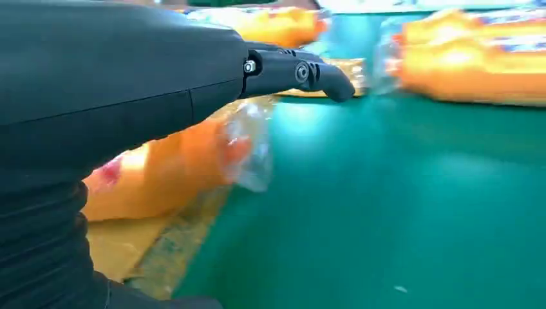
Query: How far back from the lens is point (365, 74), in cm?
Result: 35.3 centimeters.
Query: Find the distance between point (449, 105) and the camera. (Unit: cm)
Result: 27.9 centimeters.
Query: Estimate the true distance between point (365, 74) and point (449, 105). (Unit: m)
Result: 0.111 meters.
